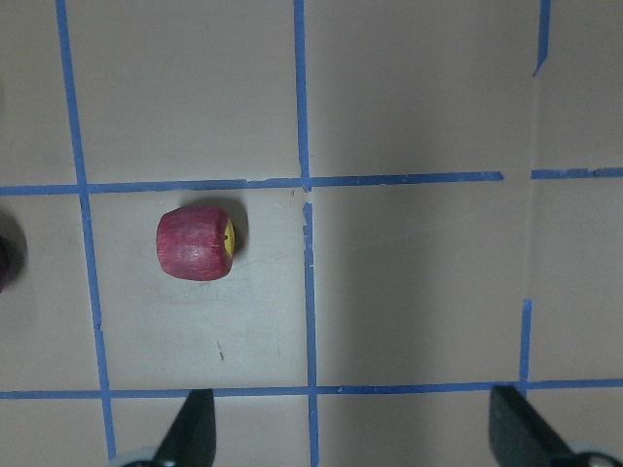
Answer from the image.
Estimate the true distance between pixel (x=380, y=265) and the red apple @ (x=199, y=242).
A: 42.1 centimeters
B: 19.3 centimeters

B

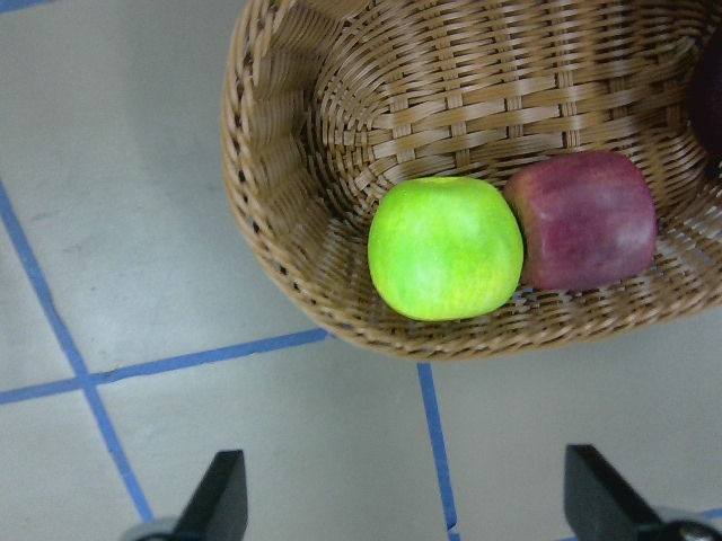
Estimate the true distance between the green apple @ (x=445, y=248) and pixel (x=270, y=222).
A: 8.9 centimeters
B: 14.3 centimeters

A

